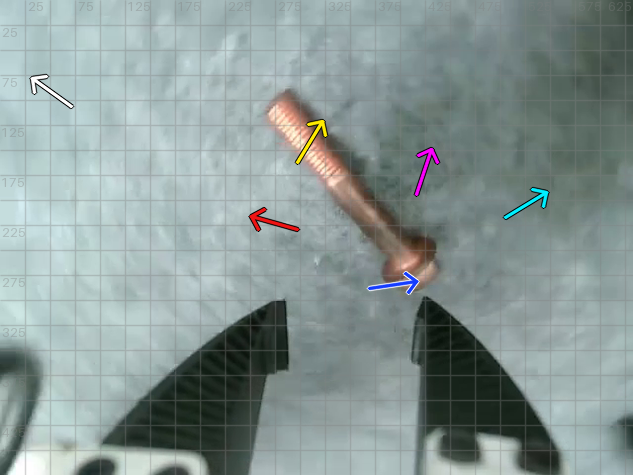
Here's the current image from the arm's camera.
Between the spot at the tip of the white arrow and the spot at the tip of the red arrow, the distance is 7.9 centimeters.
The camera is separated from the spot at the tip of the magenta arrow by 13.7 centimeters.
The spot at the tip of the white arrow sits 13.7 centimeters from the camera.
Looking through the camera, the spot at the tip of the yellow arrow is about 13.6 centimeters away.
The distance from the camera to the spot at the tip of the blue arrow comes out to 15.2 centimeters.
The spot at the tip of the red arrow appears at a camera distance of 15.6 centimeters.
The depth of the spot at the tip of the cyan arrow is 14.1 centimeters.
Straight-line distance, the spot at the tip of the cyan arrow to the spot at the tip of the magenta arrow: 3.9 centimeters.
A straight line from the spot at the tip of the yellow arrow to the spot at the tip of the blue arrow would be 6.2 centimeters long.
